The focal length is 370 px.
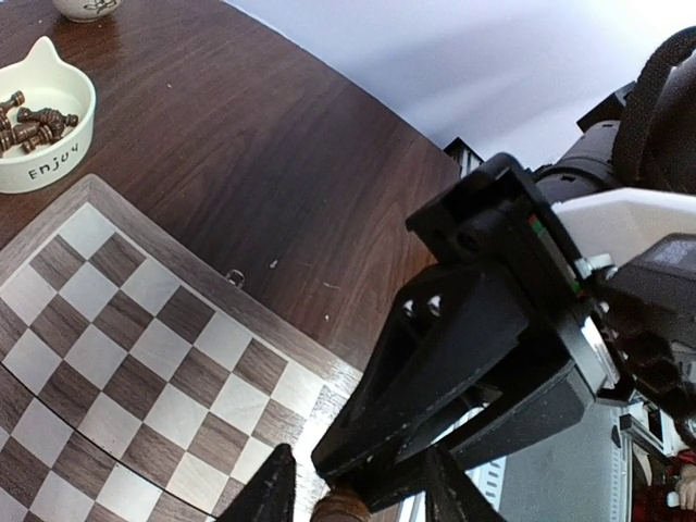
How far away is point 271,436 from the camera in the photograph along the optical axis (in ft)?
0.708

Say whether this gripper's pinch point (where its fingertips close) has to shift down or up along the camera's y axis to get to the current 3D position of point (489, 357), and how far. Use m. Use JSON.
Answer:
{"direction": "up", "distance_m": 0.030}

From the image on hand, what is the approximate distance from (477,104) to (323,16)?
0.292m

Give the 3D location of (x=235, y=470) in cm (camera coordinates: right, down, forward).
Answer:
(-7.5, 12.1, 19.3)

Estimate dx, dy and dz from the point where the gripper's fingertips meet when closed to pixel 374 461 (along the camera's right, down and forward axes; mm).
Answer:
(4, 5, 10)

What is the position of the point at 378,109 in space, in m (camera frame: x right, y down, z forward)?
(0.032, -0.249, 0.525)

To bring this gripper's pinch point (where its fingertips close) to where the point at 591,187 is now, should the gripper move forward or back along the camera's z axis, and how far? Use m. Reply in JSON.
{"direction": "forward", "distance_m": 0.026}

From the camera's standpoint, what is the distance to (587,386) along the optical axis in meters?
0.094

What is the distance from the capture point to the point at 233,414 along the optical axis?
0.687 ft

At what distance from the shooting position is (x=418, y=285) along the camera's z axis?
0.432ft

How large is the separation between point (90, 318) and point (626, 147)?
0.943 feet

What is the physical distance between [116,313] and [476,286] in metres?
0.209

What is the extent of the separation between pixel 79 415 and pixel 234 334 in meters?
0.116

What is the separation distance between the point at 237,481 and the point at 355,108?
0.473m

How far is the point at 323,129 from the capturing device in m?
0.424

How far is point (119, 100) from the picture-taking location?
28.1cm

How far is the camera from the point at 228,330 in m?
0.234

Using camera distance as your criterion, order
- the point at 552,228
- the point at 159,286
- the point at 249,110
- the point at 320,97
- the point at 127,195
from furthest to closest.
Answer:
the point at 320,97 → the point at 249,110 → the point at 127,195 → the point at 159,286 → the point at 552,228

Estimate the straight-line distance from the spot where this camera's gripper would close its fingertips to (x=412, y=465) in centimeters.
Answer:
1.6

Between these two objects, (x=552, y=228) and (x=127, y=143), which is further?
(x=127, y=143)

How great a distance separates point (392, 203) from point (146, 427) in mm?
349

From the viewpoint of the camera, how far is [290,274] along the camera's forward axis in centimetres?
31.0

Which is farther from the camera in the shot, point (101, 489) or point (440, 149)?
point (440, 149)

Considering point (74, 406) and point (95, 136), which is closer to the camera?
point (74, 406)

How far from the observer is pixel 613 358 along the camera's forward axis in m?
0.104

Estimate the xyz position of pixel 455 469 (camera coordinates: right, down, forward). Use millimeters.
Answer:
(23, 47, 77)

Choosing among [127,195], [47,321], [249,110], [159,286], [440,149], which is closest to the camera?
[47,321]
